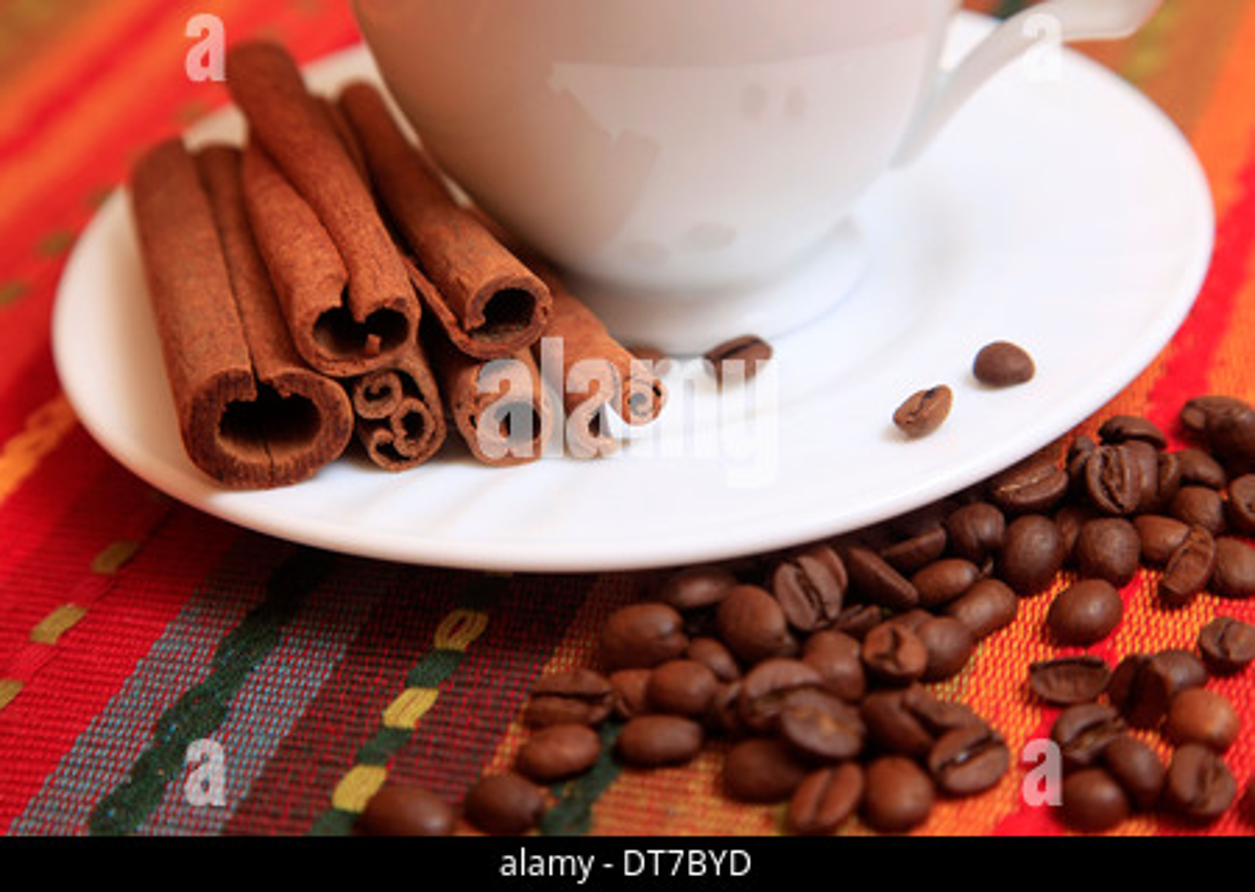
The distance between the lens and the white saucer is 26.0 centimeters.
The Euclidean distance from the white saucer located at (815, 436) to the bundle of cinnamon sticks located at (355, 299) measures 5.8 centimeters.
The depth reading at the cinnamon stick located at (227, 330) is 26.2 centimeters.
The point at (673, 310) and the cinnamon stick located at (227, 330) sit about 6.3 centimeters from each other.
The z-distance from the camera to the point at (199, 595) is 26.9 centimeters.
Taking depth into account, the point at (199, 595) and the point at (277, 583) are 1.0 centimeters apart.
